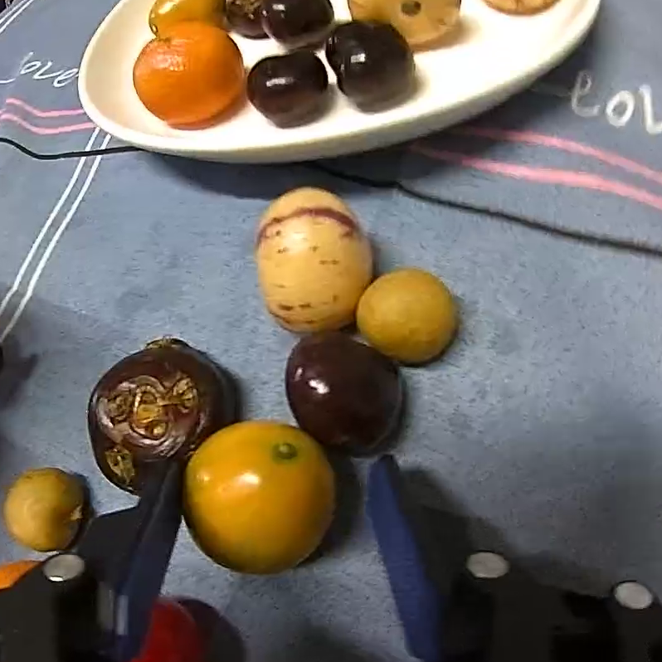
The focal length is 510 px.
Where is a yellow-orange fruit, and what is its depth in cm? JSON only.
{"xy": [260, 495], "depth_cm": 10.5}
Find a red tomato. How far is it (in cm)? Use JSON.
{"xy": [165, 649], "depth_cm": 11.0}
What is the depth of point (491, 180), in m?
0.154
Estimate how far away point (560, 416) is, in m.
0.119
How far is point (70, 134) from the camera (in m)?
0.259
